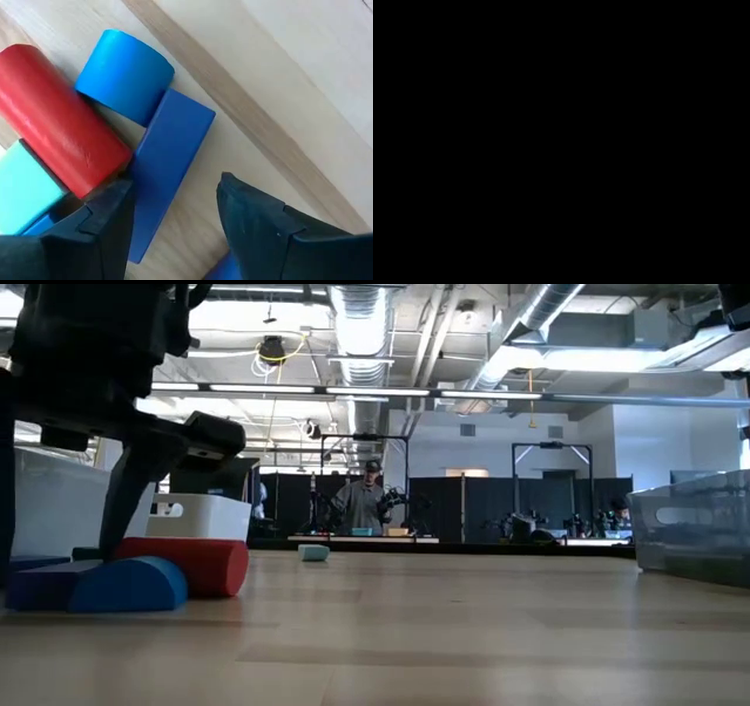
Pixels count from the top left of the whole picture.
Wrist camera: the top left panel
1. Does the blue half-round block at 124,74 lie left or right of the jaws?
left
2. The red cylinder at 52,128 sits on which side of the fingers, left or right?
left
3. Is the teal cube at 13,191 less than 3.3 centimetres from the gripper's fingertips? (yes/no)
no
